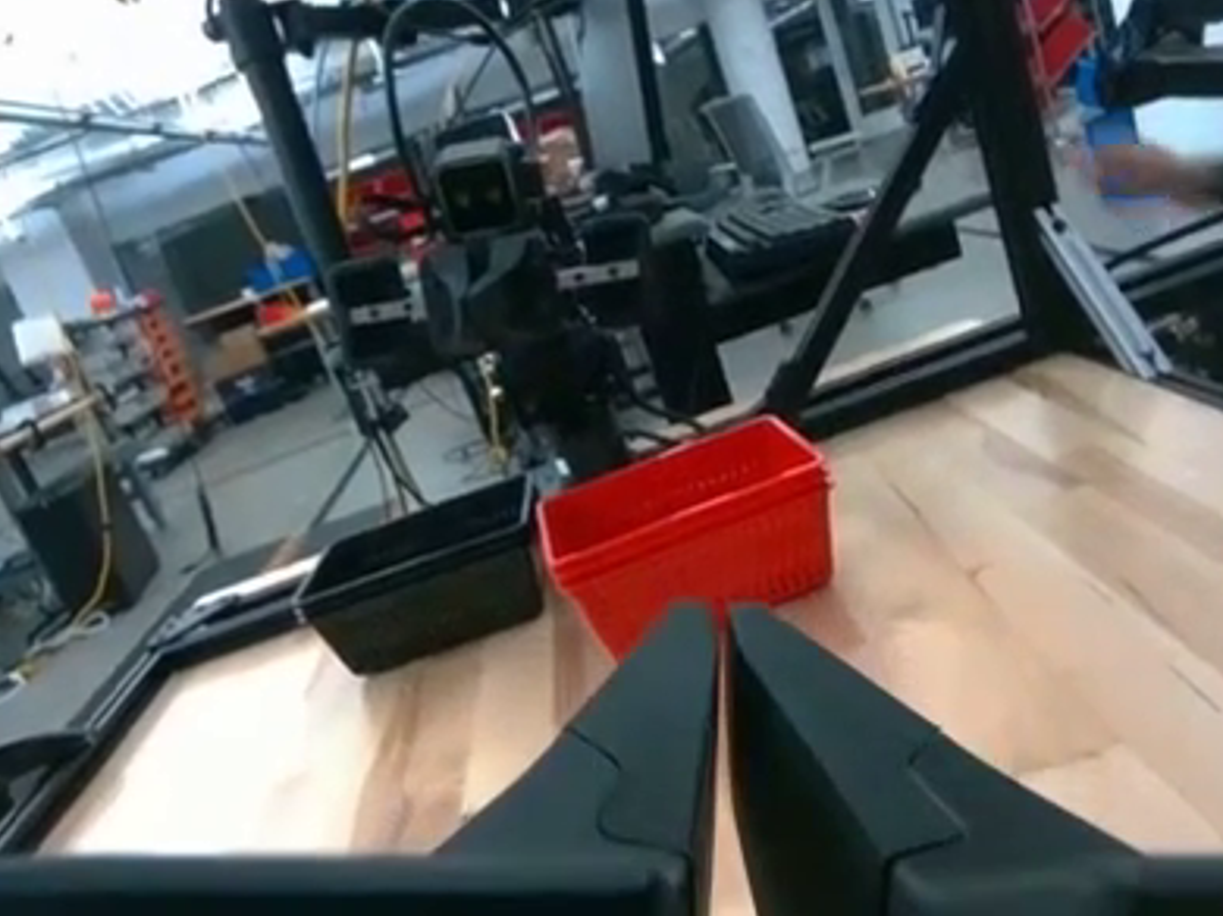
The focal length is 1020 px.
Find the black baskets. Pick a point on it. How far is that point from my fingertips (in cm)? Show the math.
Where the fingertips would meet: pixel (720, 645), depth ≈ 11.0 cm
Black baskets: pixel (424, 572), depth ≈ 61.8 cm
Ahead = object depth - fingertip depth = 61.8 - 11.0 = 50.8 cm
Right of the fingertips ≈ -13.3 cm
Down from the fingertips ≈ 4.4 cm
Distance = √(ahead² + right² + down²) = √(50.8² + (-13.3)² + 4.4²) = 52.7 cm
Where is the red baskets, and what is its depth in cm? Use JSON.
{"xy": [688, 525], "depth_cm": 52.7}
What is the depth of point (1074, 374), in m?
0.653
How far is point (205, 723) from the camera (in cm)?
65.5
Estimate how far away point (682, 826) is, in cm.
6.1
